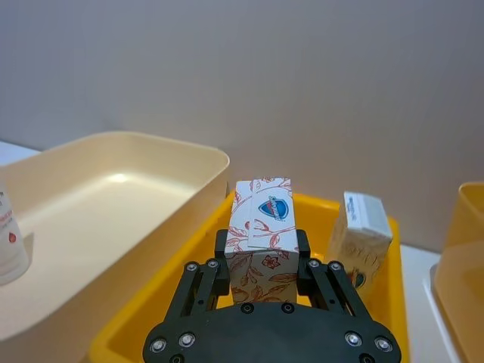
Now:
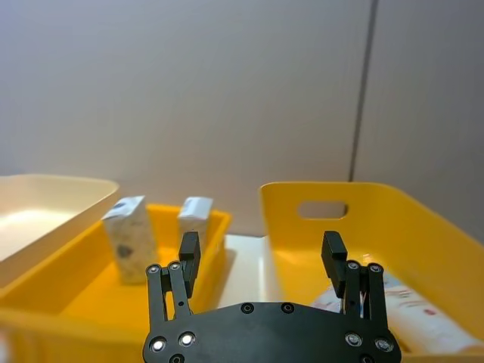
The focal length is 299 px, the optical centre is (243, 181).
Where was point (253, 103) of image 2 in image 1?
[458, 56]
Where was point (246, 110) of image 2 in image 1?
[441, 65]
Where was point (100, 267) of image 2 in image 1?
hidden
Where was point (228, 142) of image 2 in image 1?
[396, 113]
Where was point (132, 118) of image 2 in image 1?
[259, 70]
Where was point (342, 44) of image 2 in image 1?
out of view
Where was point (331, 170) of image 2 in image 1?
out of view
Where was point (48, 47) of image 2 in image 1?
out of view
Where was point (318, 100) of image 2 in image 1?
out of view
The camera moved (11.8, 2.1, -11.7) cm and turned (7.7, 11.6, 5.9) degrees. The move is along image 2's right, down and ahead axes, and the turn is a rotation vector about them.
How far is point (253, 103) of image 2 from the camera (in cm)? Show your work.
Same point in image 1: (458, 56)
Lens distortion: small
With the camera's turn undone = (458, 56) rotated by (-7.7, -11.6, -5.9) degrees = (360, 96)
Parallax in x = 360 - 253 = 107 px
Pixels from centre = 360 - 243 = 117 px
Depth = (focal length * move right - pixels from centre * move ahead) / parallax = (299 * 11.8 - 117 * (-11.7)) / 107 = (3528.2 - (-1368.9)) / 107 = 4897.1 / 107 = 45.8 cm
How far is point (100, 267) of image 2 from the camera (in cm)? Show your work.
Same point in image 1: hidden, so can't triangulate
Estimated depth ≈ 40.4 cm
